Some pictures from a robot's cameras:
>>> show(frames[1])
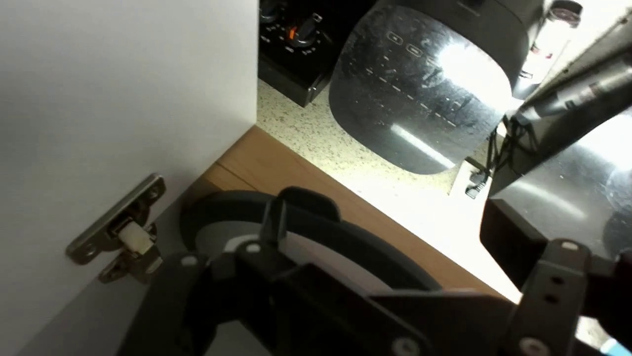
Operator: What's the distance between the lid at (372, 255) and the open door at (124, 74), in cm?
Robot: approx. 16.1 cm
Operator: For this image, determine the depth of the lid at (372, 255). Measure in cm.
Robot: approx. 22.0 cm
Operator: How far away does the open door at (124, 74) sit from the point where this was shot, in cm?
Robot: approx. 15.3 cm
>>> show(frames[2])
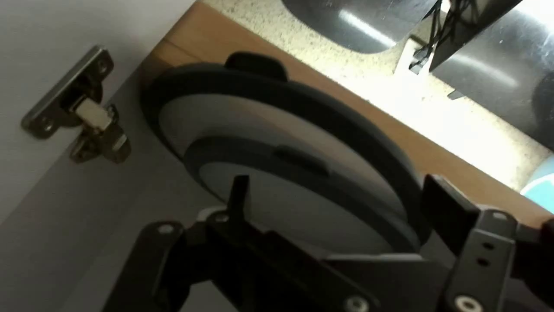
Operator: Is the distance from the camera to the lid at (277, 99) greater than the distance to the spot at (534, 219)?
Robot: no
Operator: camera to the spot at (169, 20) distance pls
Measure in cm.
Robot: approx. 24.1 cm
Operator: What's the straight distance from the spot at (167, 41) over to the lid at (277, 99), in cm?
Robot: approx. 10.9 cm
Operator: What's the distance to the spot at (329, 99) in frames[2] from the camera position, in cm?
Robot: approx. 20.2 cm
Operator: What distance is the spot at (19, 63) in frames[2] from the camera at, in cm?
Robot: approx. 14.7 cm
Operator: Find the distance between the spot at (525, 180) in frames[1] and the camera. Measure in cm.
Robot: approx. 57.8 cm
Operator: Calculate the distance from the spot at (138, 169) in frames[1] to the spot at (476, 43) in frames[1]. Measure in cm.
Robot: approx. 44.0 cm
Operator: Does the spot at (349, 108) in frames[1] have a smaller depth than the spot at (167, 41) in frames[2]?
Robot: no
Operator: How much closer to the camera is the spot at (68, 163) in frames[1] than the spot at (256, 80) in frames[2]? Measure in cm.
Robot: 5.1 cm
